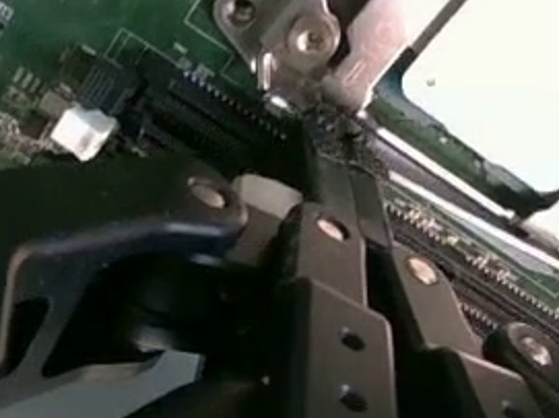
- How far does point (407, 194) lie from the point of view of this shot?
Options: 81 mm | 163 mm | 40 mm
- 163 mm
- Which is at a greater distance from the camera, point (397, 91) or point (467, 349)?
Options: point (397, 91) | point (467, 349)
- point (397, 91)
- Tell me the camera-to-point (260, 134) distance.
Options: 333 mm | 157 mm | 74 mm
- 157 mm
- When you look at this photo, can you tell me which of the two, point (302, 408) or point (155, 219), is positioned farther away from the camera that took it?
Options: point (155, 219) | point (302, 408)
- point (155, 219)
